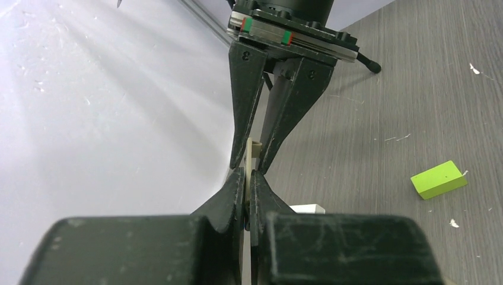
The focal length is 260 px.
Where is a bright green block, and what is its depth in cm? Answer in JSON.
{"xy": [441, 179], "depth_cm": 30.6}
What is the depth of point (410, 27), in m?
0.51
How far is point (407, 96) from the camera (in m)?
0.43
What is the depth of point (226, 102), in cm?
81.6
